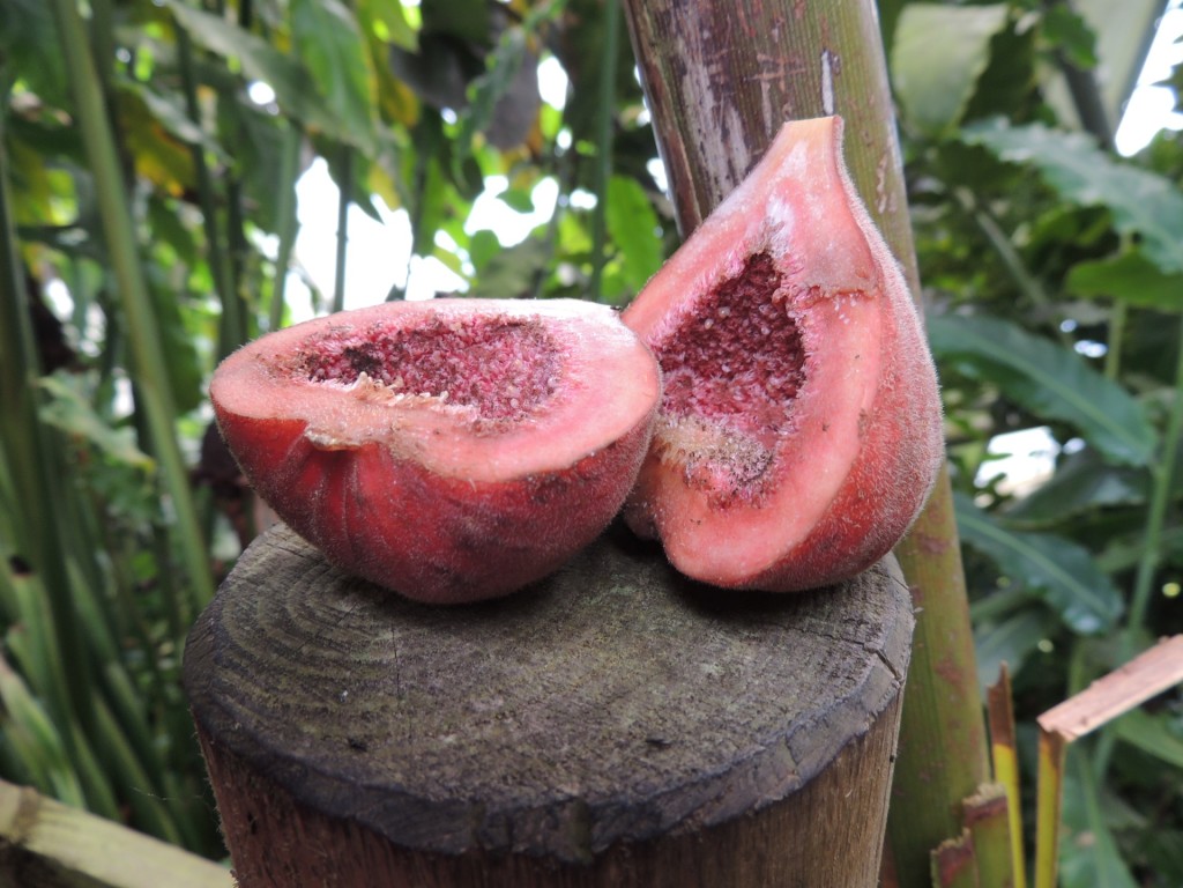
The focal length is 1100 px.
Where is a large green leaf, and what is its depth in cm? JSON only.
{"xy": [1047, 383], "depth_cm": 51.8}
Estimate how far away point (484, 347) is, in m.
0.32
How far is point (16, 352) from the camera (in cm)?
44.9
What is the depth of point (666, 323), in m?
0.32
